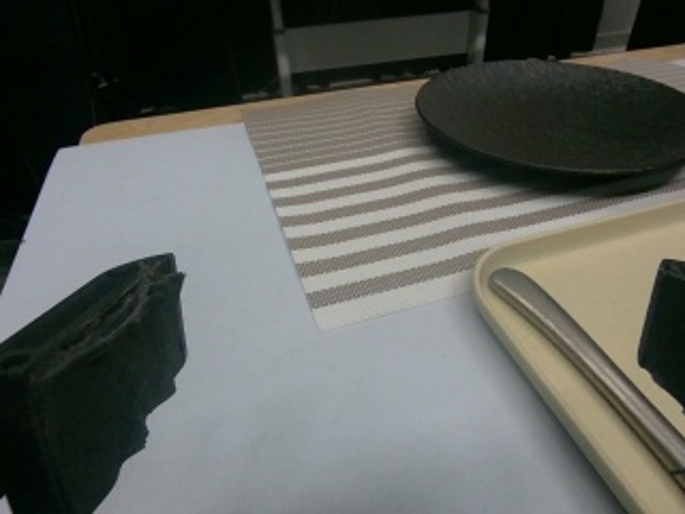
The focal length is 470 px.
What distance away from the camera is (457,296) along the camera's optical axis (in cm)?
21.9

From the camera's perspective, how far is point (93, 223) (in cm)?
28.4

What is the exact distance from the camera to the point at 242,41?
157.0cm

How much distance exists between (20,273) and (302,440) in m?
0.185

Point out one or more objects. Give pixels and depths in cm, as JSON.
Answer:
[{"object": "round black textured plate", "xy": [566, 114], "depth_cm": 35.7}]

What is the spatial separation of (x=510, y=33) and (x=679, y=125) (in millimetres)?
2324

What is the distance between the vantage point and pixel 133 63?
160.0 cm

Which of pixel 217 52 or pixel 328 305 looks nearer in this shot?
pixel 328 305

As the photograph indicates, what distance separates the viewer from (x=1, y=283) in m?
1.211

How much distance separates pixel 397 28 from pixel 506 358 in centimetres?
175.1

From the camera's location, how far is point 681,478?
0.141 metres

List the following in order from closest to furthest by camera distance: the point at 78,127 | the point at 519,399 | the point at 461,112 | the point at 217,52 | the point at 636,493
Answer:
the point at 636,493 → the point at 519,399 → the point at 461,112 → the point at 78,127 → the point at 217,52

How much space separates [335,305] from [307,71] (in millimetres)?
1641

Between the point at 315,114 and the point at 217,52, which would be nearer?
the point at 315,114

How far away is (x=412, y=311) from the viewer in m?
0.213

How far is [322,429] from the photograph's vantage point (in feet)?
0.558

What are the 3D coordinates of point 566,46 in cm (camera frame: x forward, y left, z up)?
(243.3, -120.9, 113.9)

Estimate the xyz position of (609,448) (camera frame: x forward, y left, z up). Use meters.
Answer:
(0.152, -0.091, -0.065)
